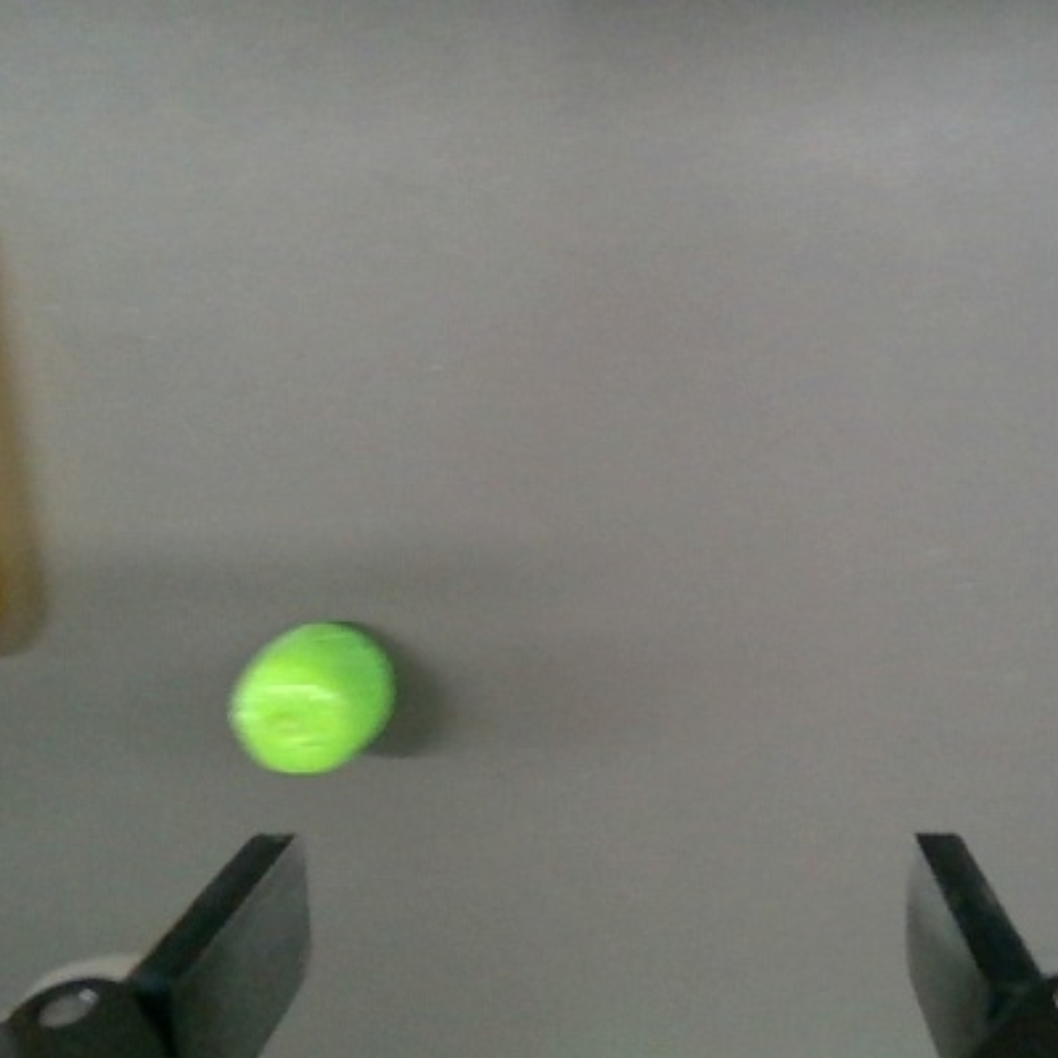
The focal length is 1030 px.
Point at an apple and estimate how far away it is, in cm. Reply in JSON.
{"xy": [313, 699], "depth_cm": 52.6}
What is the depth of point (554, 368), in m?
0.548
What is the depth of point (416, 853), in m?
0.617
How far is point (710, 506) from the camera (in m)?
0.564
